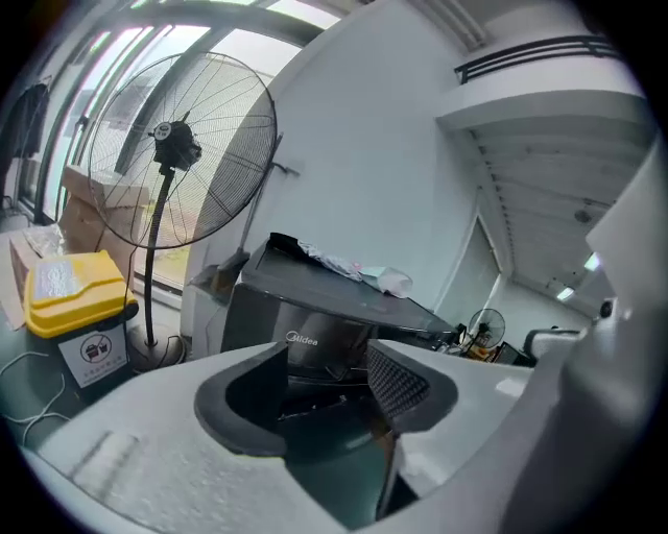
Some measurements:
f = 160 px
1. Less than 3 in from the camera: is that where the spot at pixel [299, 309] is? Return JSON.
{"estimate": false}
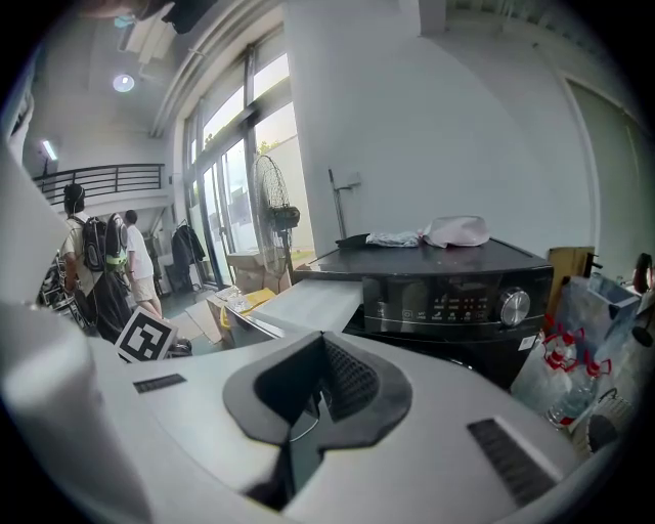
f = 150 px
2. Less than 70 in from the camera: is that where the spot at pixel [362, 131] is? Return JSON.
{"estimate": true}
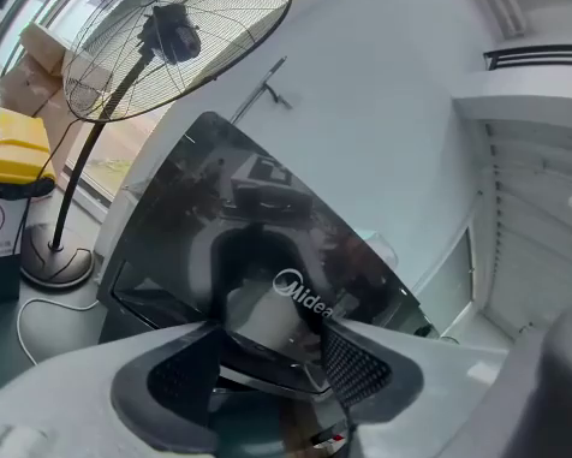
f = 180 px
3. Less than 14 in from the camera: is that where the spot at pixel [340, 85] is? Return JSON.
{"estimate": false}
